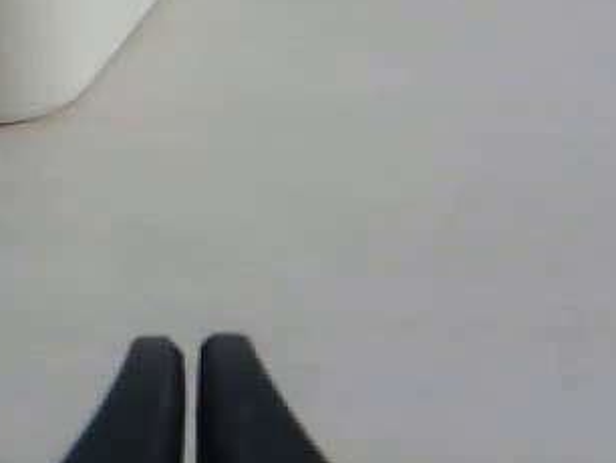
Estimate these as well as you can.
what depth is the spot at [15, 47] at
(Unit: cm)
about 42.2 centimeters

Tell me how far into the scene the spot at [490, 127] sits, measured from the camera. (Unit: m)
about 0.478 meters

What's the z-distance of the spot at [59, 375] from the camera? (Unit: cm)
about 34.5 centimeters

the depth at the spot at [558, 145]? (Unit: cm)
about 47.1 centimeters

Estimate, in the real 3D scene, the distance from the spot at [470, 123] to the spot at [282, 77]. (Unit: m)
about 0.096 meters

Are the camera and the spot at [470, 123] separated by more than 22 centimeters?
yes

